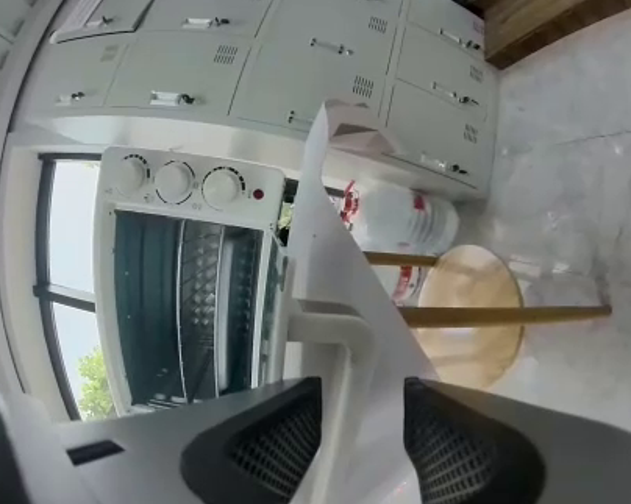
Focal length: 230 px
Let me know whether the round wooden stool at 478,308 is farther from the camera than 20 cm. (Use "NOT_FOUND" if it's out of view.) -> yes
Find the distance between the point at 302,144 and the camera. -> approximately 70.8 cm
